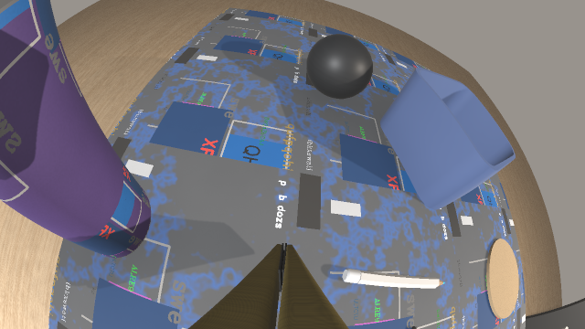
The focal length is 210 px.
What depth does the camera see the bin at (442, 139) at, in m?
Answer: Around 0.14 m.
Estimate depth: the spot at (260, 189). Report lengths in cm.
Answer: The camera is 14 cm from the spot at (260, 189).
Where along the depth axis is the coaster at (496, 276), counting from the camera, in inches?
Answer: Its depth is about 5 in.
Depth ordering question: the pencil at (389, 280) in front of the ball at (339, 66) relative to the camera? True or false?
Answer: True
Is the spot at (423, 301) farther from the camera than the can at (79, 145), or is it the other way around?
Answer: Probably the spot at (423, 301).
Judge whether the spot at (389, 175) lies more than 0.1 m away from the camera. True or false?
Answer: True
